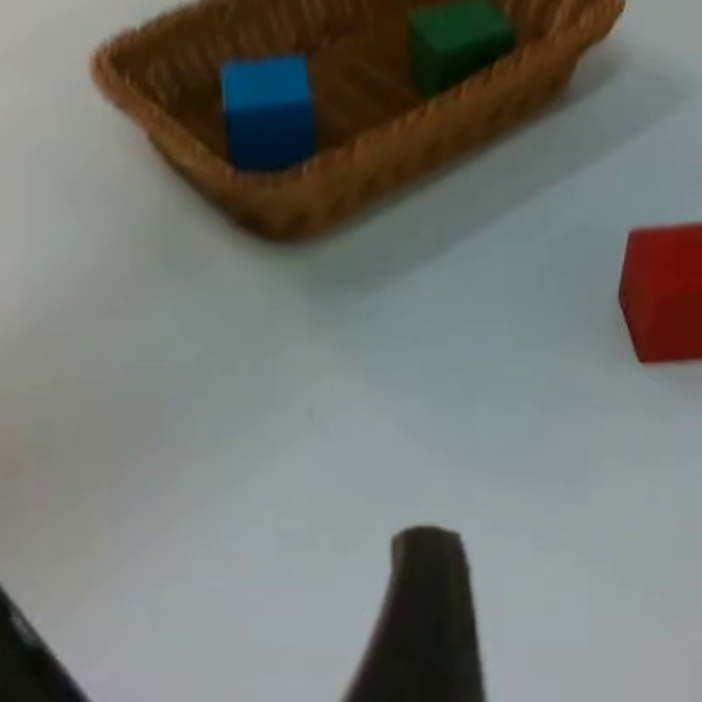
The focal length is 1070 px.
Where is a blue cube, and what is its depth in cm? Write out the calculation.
Pixel: (269, 101)
Endpoints: (224, 119), (314, 110)
Size in pixels = √((314 − 224)² + (119 − 110)²) = 90 px
Actual size ≈ 5.1 cm
Distance = focal length × actual size ÷ size in pixels = 1070 × 5.1 ÷ 90 = 60.6 cm
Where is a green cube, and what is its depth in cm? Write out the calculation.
Pixel: (458, 38)
Endpoints: (410, 60), (502, 14)
Size in pixels = √((502 − 410)² + (60 − 14)²) = 103 px
Actual size ≈ 6.1 cm
Distance = focal length × actual size ÷ size in pixels = 1070 × 6.1 ÷ 103 = 63.4 cm
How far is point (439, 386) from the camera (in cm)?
52.5
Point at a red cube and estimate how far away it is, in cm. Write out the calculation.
Pixel: (690, 278)
Endpoints: (685, 226), (695, 358)
Size in pixels = √((695 − 685)² + (358 − 226)²) = 132 px
Actual size ≈ 6.4 cm
Distance = focal length × actual size ÷ size in pixels = 1070 × 6.4 ÷ 132 = 51.9 cm
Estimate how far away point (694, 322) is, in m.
0.507
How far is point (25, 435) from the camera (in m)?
0.519
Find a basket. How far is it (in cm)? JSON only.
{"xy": [336, 4], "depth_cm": 73.1}
